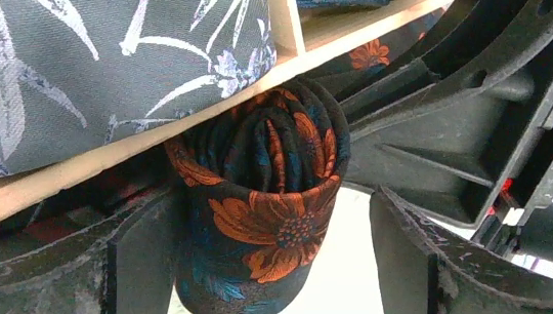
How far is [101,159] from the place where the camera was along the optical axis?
112mm

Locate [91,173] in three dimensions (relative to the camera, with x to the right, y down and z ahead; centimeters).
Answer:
(-4.6, 0.4, 11.2)

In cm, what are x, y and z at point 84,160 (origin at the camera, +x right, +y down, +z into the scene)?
(-4.6, 0.1, 10.9)

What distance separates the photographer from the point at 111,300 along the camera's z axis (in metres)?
0.092

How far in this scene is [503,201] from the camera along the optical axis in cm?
18.0

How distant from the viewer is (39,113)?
0.304ft

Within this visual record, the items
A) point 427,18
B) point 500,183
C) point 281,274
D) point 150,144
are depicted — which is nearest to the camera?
point 150,144

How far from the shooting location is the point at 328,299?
0.907 ft

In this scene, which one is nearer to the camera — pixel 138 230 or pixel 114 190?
pixel 138 230

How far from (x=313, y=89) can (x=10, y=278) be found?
11.0 cm

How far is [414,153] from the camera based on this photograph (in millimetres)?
177

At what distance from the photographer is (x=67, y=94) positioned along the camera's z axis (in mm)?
93

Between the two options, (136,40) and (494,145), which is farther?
(494,145)

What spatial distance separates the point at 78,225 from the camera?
151 mm

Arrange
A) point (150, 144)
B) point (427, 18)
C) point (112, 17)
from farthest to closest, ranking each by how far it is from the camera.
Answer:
point (427, 18) → point (150, 144) → point (112, 17)

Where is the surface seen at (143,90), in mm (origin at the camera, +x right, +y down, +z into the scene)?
(-30, -15, 102)

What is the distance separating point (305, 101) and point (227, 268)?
0.060m

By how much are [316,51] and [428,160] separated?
64 millimetres

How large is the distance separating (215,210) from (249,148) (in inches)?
0.90

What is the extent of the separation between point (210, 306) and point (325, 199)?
2.21 inches

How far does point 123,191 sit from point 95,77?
0.079m

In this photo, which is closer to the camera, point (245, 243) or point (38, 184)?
point (38, 184)

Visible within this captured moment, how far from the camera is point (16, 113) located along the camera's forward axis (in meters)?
0.091
